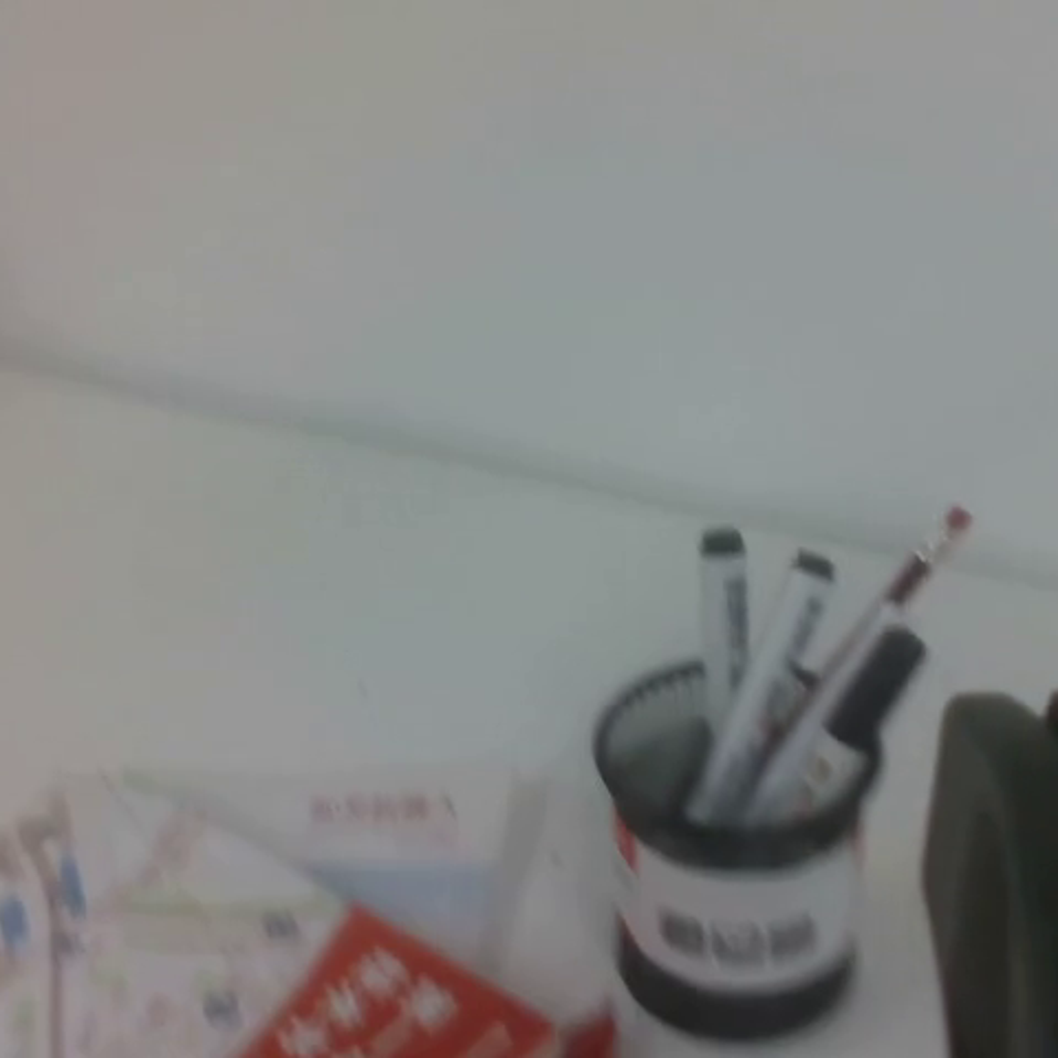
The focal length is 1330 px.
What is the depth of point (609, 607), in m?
0.688
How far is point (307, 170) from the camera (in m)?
0.723
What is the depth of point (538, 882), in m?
0.522
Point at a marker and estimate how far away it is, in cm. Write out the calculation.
Pixel: (768, 688)
Endpoints: (709, 823), (825, 561)
Apparent span = √((825 - 709)² + (823 - 561)²) = 287 px
Real span ≈ 9.1 cm
Distance from the camera = focal length × real span / apparent span = 1330 × 9.1 / 287 = 42.2 cm
